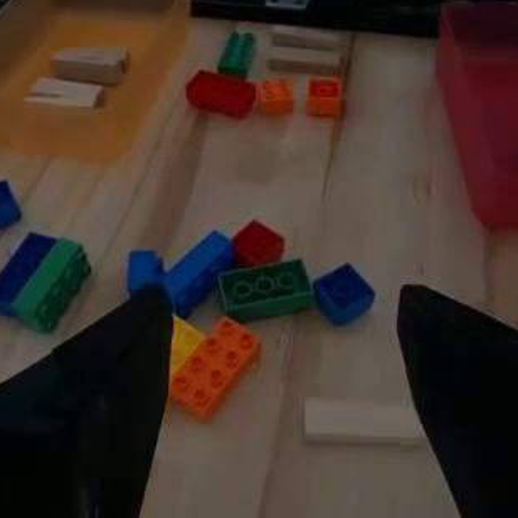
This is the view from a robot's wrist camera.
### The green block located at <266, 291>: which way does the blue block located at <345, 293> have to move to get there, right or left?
left

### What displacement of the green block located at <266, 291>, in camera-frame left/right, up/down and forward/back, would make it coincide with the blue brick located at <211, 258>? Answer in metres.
0.040 m left, 0.023 m up, 0.008 m forward

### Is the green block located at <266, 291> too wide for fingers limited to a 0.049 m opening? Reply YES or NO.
NO

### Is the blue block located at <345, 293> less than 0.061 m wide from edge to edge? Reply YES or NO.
YES

